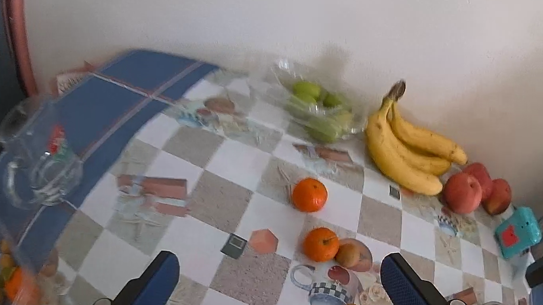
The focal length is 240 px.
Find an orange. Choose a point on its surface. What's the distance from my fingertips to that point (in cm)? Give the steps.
Where the fingertips would meet: at (277, 244), depth ≈ 13.1 cm
Orange: at (309, 195), depth ≈ 26.3 cm
Forward = object depth - fingertip depth = 26.3 - 13.1 = 13.2 cm
Right of the fingertips ≈ 3.5 cm
Down from the fingertips ≈ -2.0 cm
Distance = √(forward² + right² + down²) = √(13.2² + 3.5² + (-2.0)²) = 13.8 cm
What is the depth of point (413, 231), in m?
0.30
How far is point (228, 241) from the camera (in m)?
0.24
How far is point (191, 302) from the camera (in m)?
0.20
